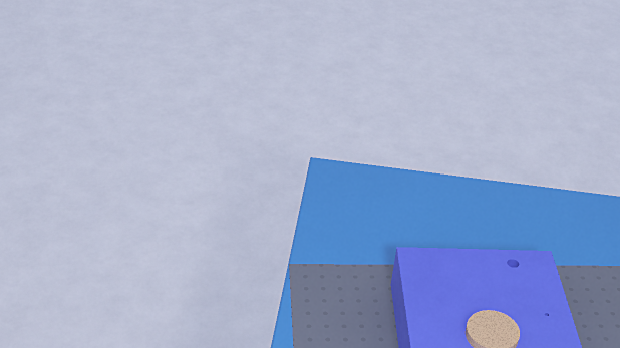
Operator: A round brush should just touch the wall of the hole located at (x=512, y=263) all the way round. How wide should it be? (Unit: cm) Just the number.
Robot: 1.2
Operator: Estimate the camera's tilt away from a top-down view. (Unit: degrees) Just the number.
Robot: 52
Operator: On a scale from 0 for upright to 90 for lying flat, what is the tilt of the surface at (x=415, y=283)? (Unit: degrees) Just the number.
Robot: 90
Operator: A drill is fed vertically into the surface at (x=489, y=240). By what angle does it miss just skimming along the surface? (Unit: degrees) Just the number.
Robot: 90
